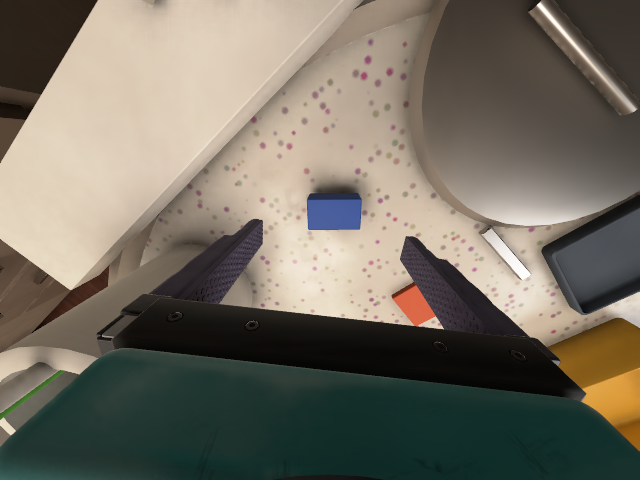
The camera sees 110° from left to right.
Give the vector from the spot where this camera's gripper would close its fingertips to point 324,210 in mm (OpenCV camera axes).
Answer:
(-5, -41, 104)

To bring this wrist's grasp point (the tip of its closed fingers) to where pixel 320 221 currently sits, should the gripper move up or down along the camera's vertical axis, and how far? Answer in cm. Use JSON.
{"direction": "up", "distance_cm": 2.6}

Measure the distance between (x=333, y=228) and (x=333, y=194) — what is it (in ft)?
0.174

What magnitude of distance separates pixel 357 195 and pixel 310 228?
83mm

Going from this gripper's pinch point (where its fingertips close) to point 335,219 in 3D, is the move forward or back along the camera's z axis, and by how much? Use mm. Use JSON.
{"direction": "forward", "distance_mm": 108}

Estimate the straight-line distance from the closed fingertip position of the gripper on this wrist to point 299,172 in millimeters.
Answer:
170

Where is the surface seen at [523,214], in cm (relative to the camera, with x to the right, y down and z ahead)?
(28.8, -3.6, 32.0)

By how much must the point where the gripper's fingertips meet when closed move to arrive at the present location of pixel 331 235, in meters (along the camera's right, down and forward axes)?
(0.007, -0.007, 0.165)

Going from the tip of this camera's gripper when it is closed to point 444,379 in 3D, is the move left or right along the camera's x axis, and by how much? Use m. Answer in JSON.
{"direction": "right", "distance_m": 0.022}

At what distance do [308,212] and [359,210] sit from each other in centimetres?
7.0

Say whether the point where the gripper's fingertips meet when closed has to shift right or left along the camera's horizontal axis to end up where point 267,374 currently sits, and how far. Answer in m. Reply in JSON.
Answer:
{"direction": "left", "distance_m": 0.024}

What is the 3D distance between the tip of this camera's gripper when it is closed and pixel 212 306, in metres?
0.142

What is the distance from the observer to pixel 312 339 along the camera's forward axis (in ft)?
0.221

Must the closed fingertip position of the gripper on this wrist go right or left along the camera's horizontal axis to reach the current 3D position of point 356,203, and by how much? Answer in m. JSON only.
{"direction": "right", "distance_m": 0.038}

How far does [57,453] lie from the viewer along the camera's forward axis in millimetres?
38

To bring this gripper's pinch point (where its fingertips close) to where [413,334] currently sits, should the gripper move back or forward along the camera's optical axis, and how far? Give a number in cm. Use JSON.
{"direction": "back", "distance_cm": 13.4}

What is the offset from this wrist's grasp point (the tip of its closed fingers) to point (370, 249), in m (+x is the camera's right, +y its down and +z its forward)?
(0.073, 0.016, 0.171)

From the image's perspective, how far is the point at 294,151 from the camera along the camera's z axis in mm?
327

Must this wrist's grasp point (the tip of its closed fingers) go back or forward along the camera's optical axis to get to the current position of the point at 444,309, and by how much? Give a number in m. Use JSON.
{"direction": "back", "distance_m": 0.077}

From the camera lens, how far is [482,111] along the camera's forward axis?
27.5 centimetres
